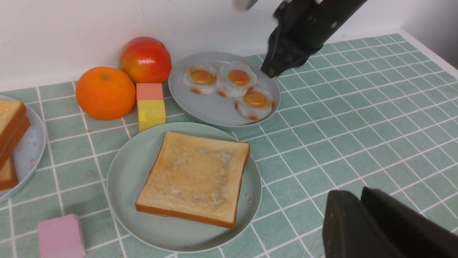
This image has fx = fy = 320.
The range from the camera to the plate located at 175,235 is 36 centimeters.
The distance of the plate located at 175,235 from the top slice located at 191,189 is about 5 centimeters.
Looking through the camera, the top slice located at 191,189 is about 37 centimeters away.
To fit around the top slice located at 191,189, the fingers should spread 10 centimeters.
